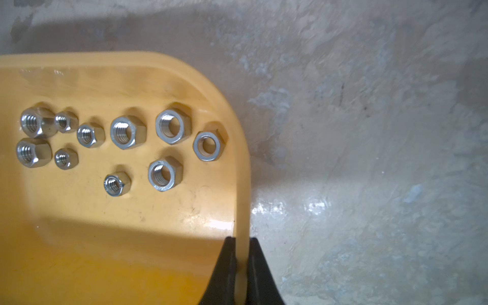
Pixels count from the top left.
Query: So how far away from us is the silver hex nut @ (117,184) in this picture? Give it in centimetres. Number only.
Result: 15.1
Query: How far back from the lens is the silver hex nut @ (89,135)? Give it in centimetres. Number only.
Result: 14.9
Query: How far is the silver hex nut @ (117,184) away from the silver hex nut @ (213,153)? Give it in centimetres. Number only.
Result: 9.2
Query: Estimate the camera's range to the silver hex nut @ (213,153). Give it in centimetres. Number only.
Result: 13.7
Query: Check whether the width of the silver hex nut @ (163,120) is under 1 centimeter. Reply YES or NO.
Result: NO
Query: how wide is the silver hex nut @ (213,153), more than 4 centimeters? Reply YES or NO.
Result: NO
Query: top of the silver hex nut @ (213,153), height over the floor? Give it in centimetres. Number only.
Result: 2.0
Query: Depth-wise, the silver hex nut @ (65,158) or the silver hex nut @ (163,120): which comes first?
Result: silver hex nut @ (163,120)
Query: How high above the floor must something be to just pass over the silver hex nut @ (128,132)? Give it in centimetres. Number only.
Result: 2.5
